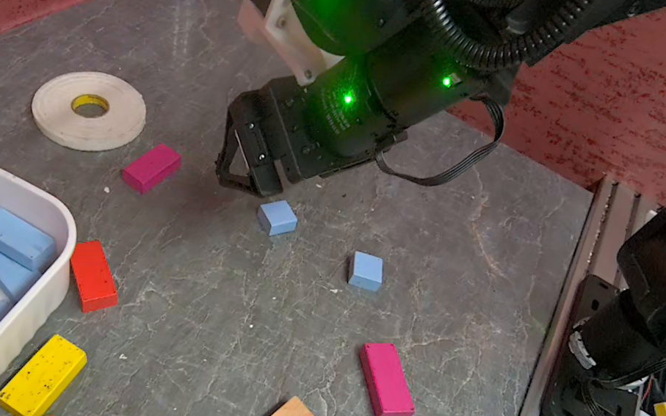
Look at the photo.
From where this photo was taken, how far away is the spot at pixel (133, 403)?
roughly 338 millimetres
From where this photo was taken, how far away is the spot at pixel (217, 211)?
roughly 501 millimetres
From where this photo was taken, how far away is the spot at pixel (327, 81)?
roughly 325 millimetres
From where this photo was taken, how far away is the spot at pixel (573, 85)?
roughly 735 millimetres
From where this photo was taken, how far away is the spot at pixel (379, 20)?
roughly 264 millimetres
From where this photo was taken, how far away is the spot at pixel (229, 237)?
roughly 481 millimetres
